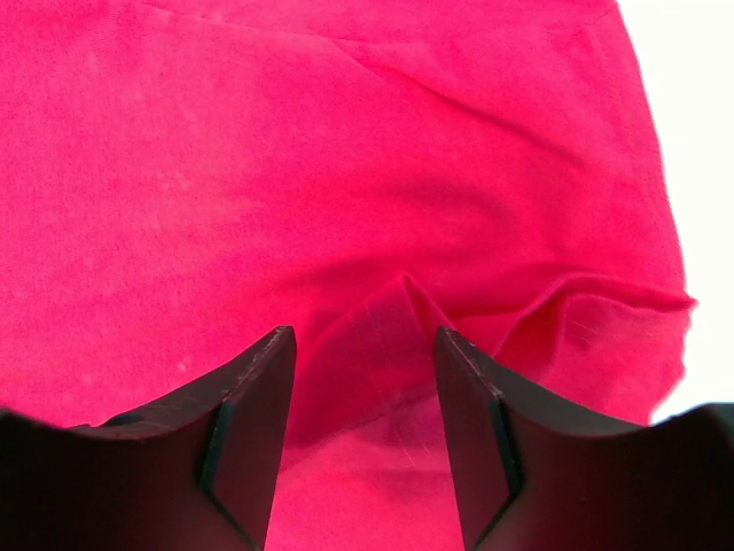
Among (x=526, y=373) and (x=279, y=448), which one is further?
(x=526, y=373)

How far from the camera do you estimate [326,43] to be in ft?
0.52

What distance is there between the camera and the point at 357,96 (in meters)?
0.16

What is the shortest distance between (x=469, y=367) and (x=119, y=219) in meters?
0.14

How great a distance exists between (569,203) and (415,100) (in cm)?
7.0

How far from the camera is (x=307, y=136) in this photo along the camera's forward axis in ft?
0.54

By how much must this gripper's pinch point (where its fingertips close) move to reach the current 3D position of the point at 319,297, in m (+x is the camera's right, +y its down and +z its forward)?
(-0.017, -0.012, 0.023)

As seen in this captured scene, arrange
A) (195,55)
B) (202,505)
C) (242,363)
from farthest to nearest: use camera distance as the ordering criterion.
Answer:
(195,55) → (242,363) → (202,505)

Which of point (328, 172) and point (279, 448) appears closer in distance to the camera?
point (279, 448)

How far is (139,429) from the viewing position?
0.216 feet

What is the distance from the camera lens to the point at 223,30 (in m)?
0.16

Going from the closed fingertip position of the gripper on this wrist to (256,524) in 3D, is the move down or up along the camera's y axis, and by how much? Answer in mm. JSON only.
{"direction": "down", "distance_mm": 35}

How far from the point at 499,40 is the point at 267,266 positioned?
0.12 metres

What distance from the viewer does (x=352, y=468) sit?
18.3 cm

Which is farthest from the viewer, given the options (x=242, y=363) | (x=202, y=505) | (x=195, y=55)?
(x=195, y=55)

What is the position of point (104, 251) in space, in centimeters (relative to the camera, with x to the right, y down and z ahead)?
(-9.6, -0.8, 16.7)

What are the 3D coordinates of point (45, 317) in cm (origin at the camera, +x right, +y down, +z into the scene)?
(-12.1, 1.7, 17.0)

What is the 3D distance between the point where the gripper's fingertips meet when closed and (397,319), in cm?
2.9

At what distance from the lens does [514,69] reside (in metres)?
0.16

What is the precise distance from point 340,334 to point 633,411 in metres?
0.12

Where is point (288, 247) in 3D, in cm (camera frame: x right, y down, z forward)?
(-2.8, -1.0, 16.9)

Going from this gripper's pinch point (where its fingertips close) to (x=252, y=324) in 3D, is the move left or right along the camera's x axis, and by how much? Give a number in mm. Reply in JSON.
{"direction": "left", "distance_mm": 42}

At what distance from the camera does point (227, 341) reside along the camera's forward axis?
175 millimetres

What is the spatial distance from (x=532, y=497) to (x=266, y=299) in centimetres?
12.6

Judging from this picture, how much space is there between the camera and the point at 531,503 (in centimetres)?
6.3

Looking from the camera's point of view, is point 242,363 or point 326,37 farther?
point 326,37

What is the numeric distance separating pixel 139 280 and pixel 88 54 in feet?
0.27
